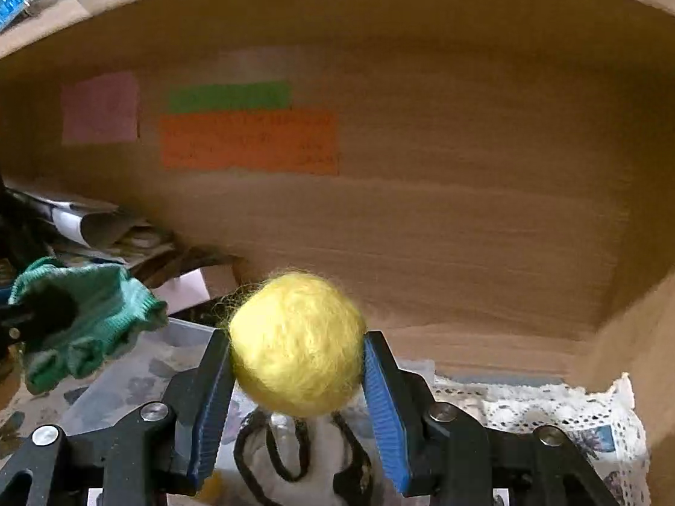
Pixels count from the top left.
**Please identify which of the dark wine bottle and the yellow felt ball at (296, 335) is nearest the camera.**
The yellow felt ball

**Can you estimate how wide the orange note actually is?**
6.0 cm

